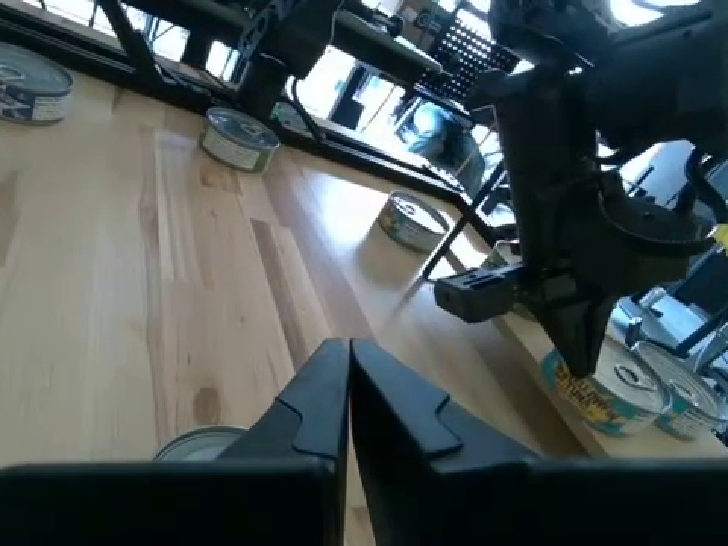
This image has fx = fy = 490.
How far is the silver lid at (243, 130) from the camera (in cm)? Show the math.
Actual span ≈ 8.7 cm
Edges: (206, 112), (277, 147)
Span in pixels = √((277 − 206)² + (147 − 112)²) = 79 px
Depth = focal length × actual span / span in pixels = 490 × 8.7 / 79 = 54.0 cm
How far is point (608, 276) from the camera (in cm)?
28.8
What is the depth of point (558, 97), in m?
0.291
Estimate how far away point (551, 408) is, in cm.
44.7
